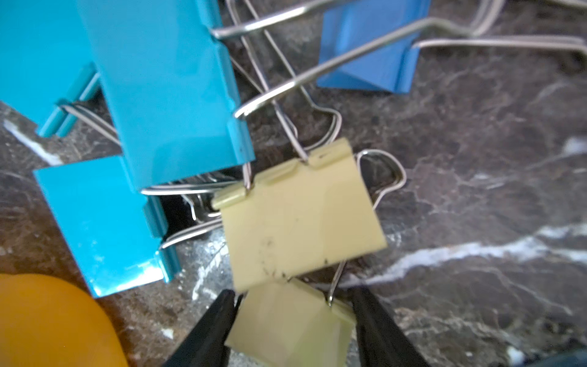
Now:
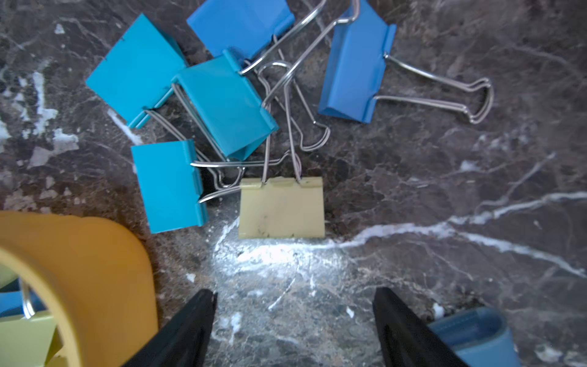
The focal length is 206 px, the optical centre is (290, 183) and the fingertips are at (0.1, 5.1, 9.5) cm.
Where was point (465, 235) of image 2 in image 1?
[564, 254]
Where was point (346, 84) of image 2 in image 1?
[365, 28]
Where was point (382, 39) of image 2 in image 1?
out of view
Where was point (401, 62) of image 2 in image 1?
out of view
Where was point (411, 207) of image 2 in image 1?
[476, 219]
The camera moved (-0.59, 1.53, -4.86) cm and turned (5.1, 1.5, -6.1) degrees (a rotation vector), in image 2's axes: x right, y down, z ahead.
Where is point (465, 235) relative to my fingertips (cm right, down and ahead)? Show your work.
In image 1: (564, 254)
Lens distortion: small
With the camera's turn undone = (564, 254) rotated by (-5.1, -1.5, 6.1) degrees = (550, 302)
Parallax in x = 550 - 465 = 85 px
Pixels from centre = 550 - 290 = 260 px
Depth = (focal length * move right - pixels from centre * move ahead) / parallax = (206 * (-0.59) - 260 * (-4.86)) / 85 = (-121.54 - (-1263.6)) / 85 = 1142.06 / 85 = 13.4 cm
Right of the camera: about 11.4 cm
Down from the camera: about 3.2 cm
Offset = (right, down, depth) - fingertips = (11.4, 3.2, 13.4) - (0.1, 5.1, 9.5) = (11.3, -1.9, 3.9) cm
Between the fingers? no
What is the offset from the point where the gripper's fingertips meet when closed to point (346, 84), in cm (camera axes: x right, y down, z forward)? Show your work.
In image 1: (365, 28)
Lens distortion: small
With the camera's turn undone = (365, 28) rotated by (-5.1, -1.5, 6.1) degrees = (369, 64)
Parallax in x = 369 - 346 = 23 px
Pixels from centre = 369 - 290 = 79 px
Depth = (focal length * move right - pixels from centre * move ahead) / parallax = (206 * (-0.59) - 79 * (-4.86)) / 23 = (-121.54 - (-383.94)) / 23 = 262.4 / 23 = 11.4 cm
Right of the camera: about 3.1 cm
Down from the camera: about -5.1 cm
Offset = (right, down, depth) - fingertips = (3.1, -5.1, 11.4) - (0.1, 5.1, 9.5) = (3.0, -10.2, 1.9) cm
Between the fingers? no
